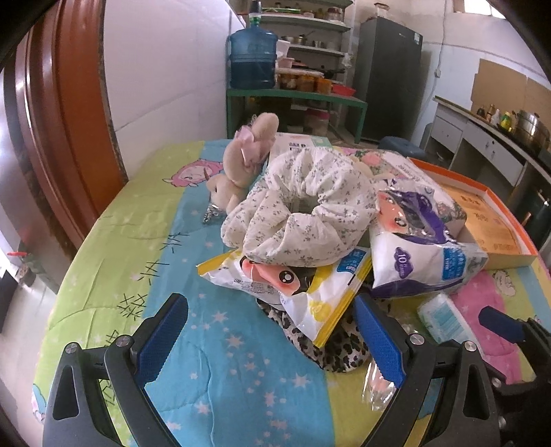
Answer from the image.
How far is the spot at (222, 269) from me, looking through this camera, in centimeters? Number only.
14.2
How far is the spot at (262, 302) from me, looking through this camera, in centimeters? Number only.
14.3
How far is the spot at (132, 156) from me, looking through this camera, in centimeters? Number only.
29.8
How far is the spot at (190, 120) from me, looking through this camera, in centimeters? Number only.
55.2
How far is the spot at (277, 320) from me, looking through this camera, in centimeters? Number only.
13.7
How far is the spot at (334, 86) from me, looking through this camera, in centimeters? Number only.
115.8
